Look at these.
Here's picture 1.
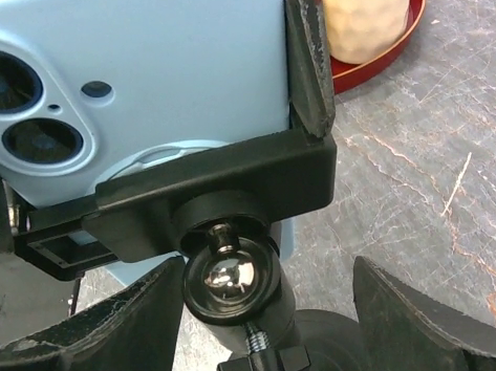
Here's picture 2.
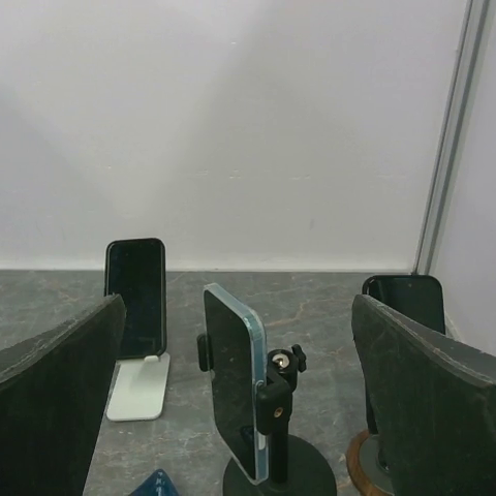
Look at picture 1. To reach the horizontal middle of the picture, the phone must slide right.
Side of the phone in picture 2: left.
